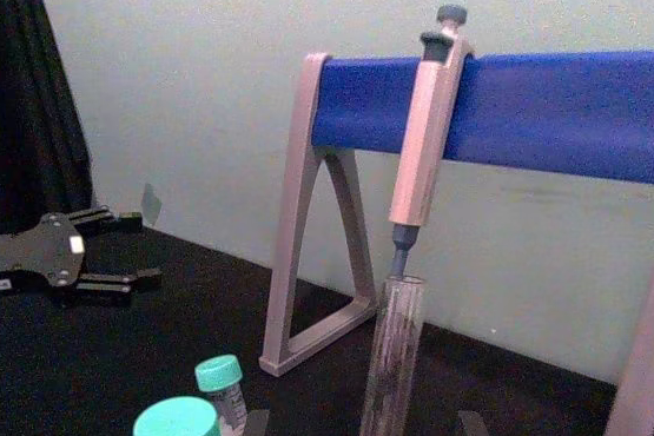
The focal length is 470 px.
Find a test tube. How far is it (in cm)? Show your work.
Location: (398, 319)
Opposite edges: (365, 394), (408, 402)
Size in the image = sqrt((408 - 365)**2 + (402 - 394)**2) = 44 px
Physical size ~ 1.7 cm
Depth = focal length * physical size / size in the image = 470 * 1.7 / 44 = 18.2 cm
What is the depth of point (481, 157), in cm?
29.8
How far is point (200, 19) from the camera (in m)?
0.594
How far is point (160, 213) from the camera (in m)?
0.820
